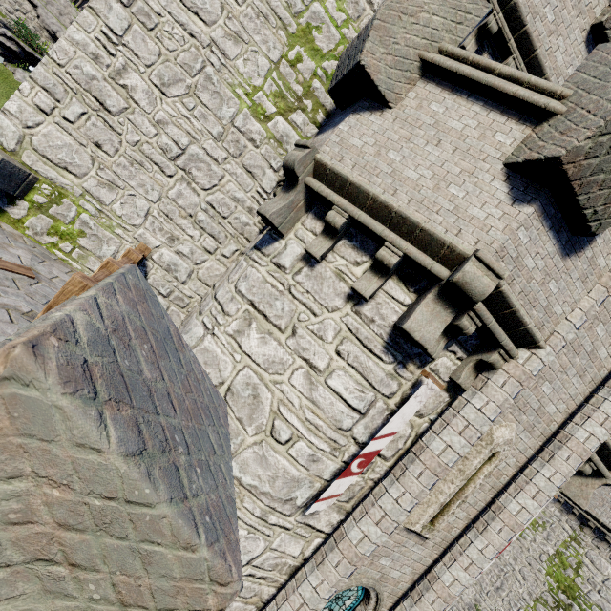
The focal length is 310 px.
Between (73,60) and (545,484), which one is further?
(545,484)

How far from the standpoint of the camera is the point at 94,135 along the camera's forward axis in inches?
217

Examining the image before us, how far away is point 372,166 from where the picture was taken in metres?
4.75

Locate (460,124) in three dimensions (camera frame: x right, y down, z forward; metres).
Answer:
(2.28, -2.66, 4.50)

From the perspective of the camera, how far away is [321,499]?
468 centimetres

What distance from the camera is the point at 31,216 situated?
560 cm

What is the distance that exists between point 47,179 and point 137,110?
6.73ft

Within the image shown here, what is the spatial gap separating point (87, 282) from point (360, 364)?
11.9 ft

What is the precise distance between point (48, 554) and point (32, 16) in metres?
42.0

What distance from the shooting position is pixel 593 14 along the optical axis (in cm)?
725

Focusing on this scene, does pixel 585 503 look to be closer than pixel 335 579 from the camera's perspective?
No

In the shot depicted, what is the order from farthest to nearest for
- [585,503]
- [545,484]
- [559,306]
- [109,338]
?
[585,503]
[545,484]
[559,306]
[109,338]

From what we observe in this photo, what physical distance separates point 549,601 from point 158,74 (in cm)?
3421

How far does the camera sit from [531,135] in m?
4.12

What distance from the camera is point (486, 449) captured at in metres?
5.68

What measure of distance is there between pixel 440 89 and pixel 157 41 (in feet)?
16.2

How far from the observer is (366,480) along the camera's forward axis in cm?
525

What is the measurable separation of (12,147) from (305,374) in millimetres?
6317

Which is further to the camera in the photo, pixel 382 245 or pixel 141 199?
pixel 141 199

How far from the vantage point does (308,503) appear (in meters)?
5.02

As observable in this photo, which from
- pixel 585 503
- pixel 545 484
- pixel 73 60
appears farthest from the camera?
pixel 585 503

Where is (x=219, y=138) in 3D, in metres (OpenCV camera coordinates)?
(-1.72, -3.33, 6.10)

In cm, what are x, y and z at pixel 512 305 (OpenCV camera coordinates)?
(290, -1, 428)
